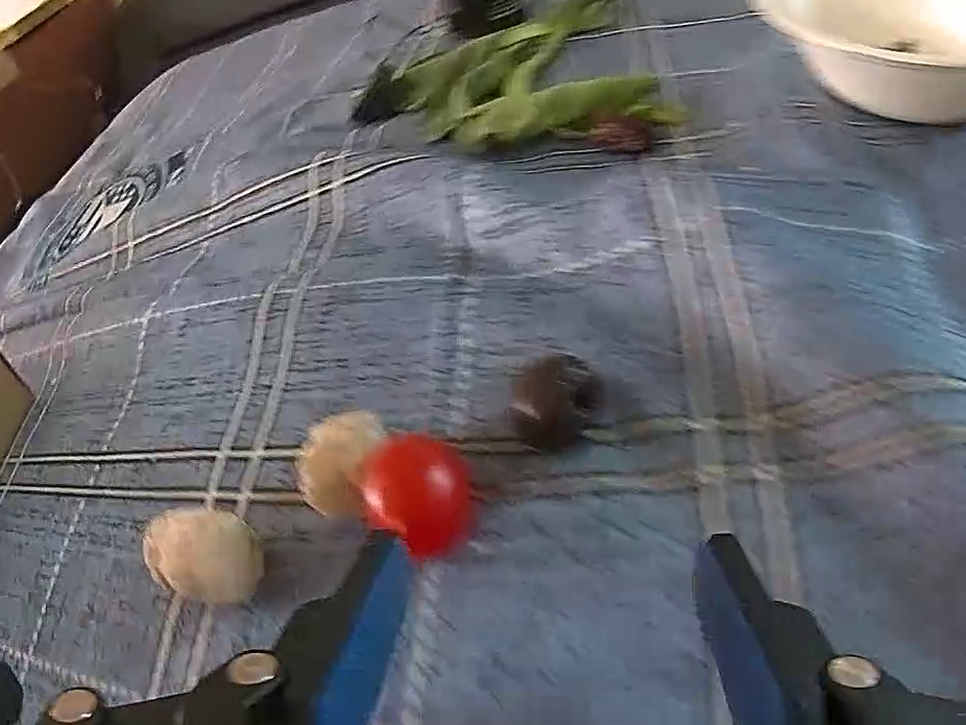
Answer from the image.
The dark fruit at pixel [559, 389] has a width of 23mm.
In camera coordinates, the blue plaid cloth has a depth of 158mm.
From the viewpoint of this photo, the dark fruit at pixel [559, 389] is 164mm away.
